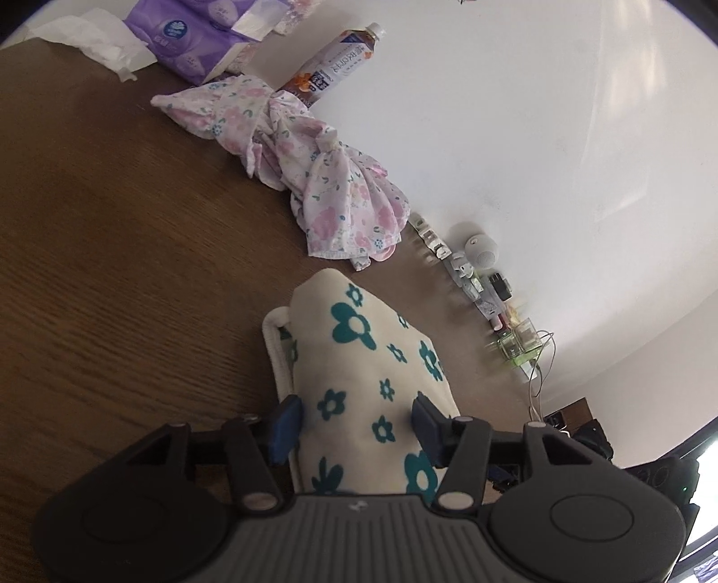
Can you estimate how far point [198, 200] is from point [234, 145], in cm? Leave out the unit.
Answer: 6.2
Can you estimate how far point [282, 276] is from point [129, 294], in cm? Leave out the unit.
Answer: 12.1
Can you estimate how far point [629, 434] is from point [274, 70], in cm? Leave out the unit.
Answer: 198.1
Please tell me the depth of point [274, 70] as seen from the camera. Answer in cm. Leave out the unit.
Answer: 41.8
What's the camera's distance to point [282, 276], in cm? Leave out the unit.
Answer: 23.6
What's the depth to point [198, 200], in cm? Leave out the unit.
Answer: 19.8
